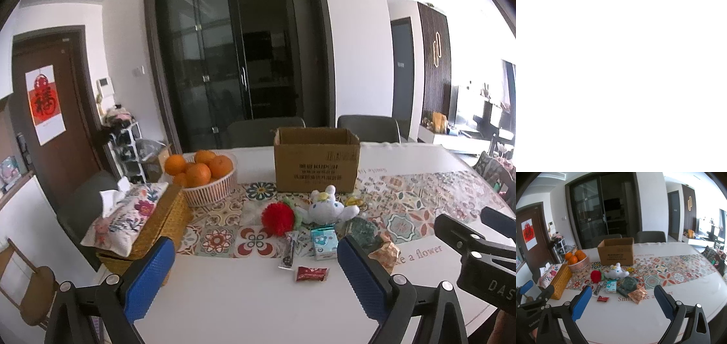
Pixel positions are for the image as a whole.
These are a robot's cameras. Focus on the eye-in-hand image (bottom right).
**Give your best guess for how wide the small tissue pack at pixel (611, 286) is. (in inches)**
2.1 in.

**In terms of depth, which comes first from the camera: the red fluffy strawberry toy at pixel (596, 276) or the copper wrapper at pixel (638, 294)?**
The copper wrapper.

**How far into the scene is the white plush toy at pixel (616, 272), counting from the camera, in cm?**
43.5 cm.

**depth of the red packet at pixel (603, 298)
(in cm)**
34.9 cm.

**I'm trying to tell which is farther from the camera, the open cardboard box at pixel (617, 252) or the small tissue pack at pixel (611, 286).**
The open cardboard box.

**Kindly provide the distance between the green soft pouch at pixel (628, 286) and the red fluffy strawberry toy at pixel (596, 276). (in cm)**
18.6 cm.

